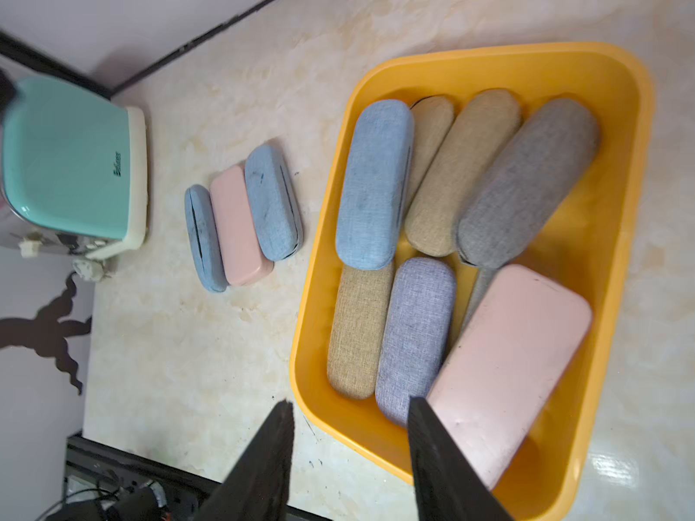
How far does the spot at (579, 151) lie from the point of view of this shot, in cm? 23.9 centimeters.
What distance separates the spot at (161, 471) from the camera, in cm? 48.7 centimeters.
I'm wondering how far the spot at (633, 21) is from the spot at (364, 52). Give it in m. 0.287 meters.
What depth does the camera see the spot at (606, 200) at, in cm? 23.1 centimeters.
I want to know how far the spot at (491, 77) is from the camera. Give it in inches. 10.9 inches.
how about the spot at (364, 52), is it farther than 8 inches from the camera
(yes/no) Yes.
